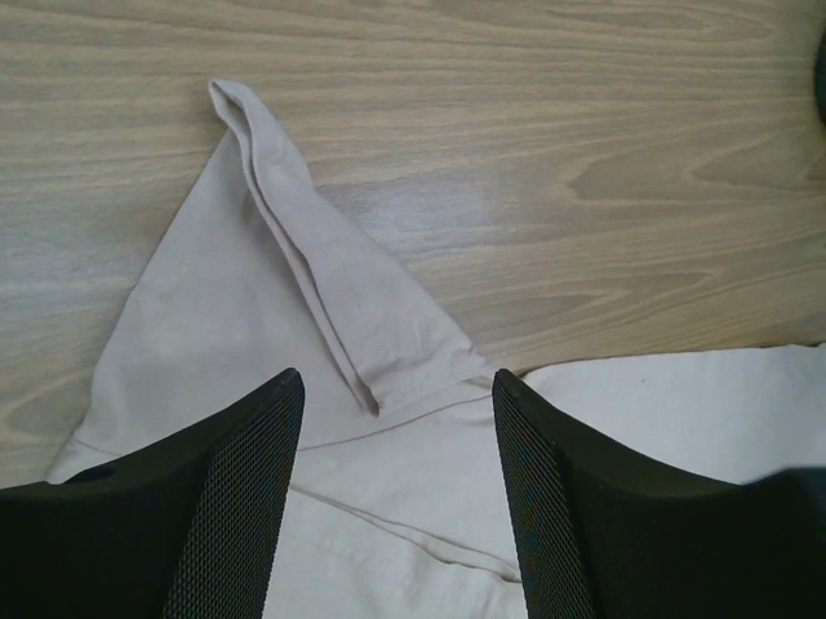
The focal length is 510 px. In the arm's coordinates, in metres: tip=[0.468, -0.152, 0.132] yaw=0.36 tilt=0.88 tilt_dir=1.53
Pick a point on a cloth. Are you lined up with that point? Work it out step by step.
Cloth: at (262, 283)
Going straight down, the gripper lands at: (309, 337)
Offset right in the picture: about -0.022 m
Offset up in the picture: about 0.026 m
Picture right, in the arm's axes = (cos(yaw), sin(yaw)) = (cos(0.36), sin(0.36)) = (0.936, 0.352)
Picture up, in the arm's axes = (-sin(yaw), cos(yaw)) = (-0.352, 0.936)
Move = offset right * picture right + offset up * picture up = -0.022 * (0.936, 0.352) + 0.026 * (-0.352, 0.936) = (-0.030, 0.017) m
Goal = tip + move = (0.468, -0.152) + (-0.030, 0.017) = (0.438, -0.135) m
Distance to move = sqrt((-0.030)^2 + 0.017^2) = 0.034 m
Lined up (within 0.02 m)? 0.034 >= 0.02, so no
